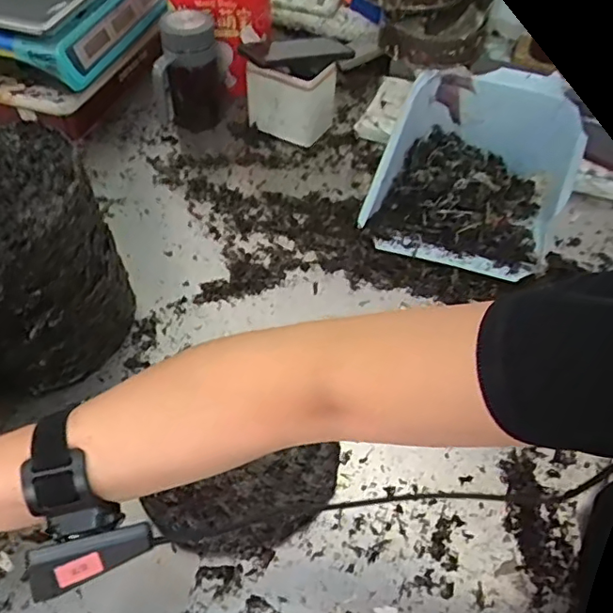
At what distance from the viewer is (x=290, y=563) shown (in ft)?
1.680

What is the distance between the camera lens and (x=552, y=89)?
73.5 cm

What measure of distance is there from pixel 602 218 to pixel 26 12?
1.041 m

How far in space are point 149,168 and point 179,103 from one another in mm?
122

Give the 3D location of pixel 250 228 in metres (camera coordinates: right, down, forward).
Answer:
(-0.075, -0.104, 0.770)

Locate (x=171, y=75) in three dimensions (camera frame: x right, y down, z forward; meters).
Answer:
(-0.197, -0.336, 0.839)

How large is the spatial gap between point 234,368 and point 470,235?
0.505m

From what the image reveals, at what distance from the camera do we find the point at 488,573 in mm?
507

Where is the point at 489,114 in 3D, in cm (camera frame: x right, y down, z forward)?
(24.5, -25.8, 77.3)

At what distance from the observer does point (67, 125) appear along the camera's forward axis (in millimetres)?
858

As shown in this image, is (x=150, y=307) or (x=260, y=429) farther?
(x=150, y=307)

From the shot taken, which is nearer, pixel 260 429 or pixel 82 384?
pixel 260 429

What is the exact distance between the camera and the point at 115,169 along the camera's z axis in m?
0.844

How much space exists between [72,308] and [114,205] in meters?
0.280

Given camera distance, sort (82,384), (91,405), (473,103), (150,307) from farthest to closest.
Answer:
(473,103), (150,307), (82,384), (91,405)

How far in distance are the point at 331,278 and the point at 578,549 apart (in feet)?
1.276

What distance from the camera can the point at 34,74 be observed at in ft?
2.763

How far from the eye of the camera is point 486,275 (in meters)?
0.702

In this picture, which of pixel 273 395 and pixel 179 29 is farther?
pixel 179 29

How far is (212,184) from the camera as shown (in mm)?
816

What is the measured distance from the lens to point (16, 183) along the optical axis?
51.7 cm

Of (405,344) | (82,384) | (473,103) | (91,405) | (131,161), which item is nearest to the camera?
(405,344)

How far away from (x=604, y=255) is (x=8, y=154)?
69.3 cm
